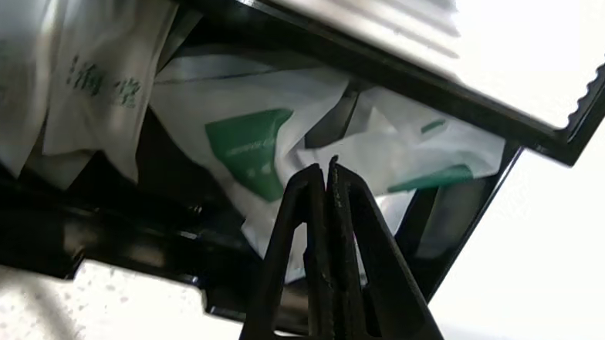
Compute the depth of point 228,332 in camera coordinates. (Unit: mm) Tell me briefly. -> Point 228,332 sits about 241 mm away.
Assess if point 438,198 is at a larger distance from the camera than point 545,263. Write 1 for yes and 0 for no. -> 0
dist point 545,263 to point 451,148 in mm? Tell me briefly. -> Straight line: 361 mm.
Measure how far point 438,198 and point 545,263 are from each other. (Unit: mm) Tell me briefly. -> roughly 341 mm
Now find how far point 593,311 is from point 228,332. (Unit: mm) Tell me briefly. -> Approximately 404 mm.
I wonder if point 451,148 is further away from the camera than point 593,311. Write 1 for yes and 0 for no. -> 0
